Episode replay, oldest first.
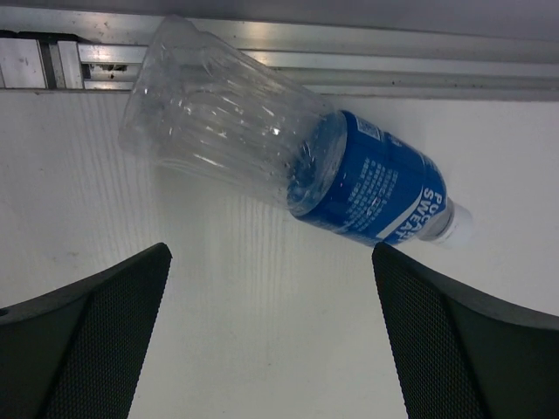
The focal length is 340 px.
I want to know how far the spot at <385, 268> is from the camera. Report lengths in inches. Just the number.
5

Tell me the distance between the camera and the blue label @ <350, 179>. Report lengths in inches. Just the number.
6

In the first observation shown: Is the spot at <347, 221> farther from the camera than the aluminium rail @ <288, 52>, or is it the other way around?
aluminium rail @ <288, 52>

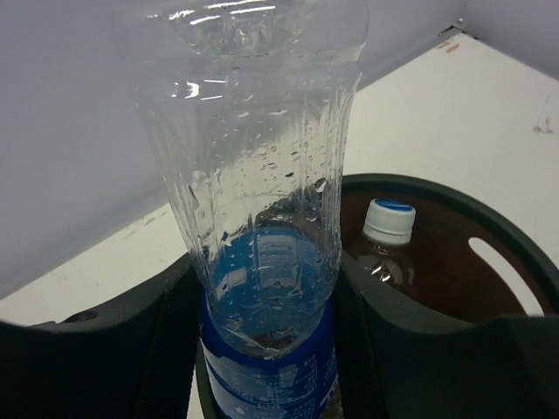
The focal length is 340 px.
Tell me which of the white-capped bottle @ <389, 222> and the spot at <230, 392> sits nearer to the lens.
spot at <230, 392>

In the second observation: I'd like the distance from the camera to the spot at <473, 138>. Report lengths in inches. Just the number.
20

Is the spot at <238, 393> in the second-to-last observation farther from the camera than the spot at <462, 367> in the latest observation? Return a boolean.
true

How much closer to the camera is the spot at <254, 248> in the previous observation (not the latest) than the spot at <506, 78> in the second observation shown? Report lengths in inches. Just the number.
13

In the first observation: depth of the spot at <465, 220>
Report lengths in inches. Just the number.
8

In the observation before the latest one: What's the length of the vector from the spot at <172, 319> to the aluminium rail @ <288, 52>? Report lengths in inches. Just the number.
8

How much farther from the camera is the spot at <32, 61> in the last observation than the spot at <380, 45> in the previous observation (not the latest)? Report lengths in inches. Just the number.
6

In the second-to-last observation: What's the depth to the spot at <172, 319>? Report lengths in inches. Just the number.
9

